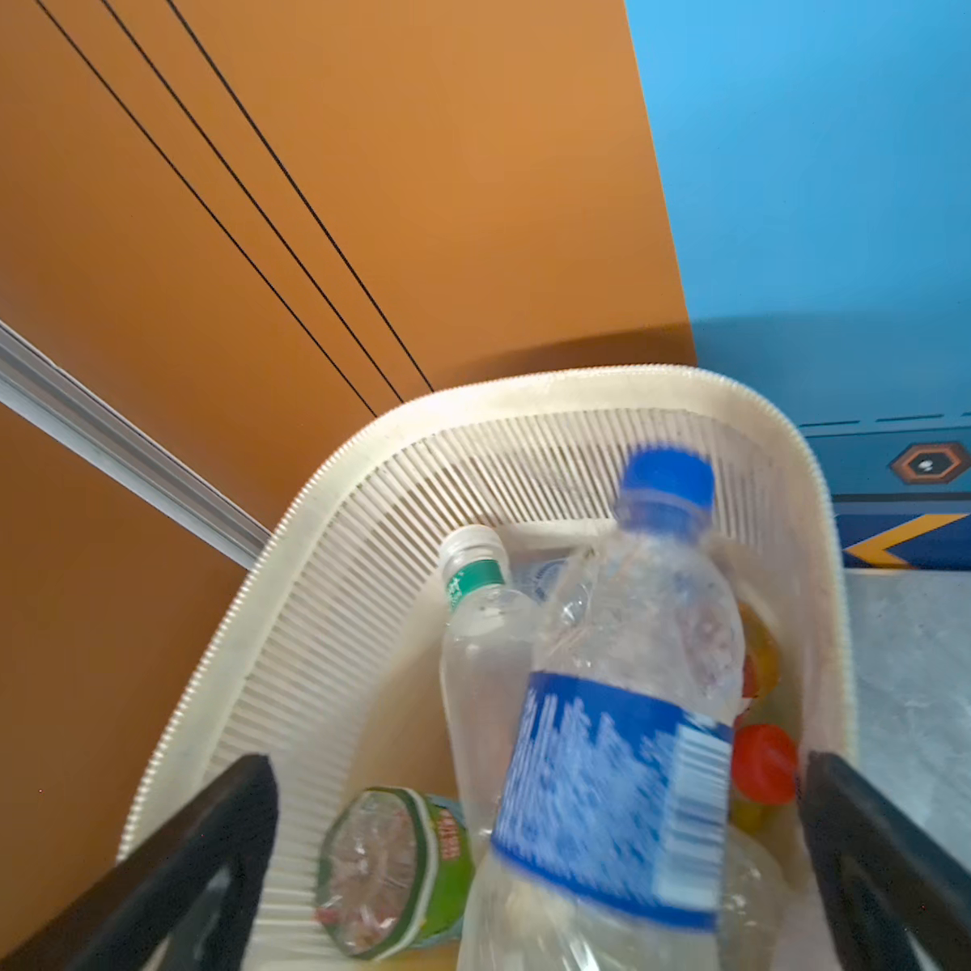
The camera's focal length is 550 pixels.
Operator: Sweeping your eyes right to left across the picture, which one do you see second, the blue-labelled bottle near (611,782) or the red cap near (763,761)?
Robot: The blue-labelled bottle.
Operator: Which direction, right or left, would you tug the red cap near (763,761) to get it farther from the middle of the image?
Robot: Right.
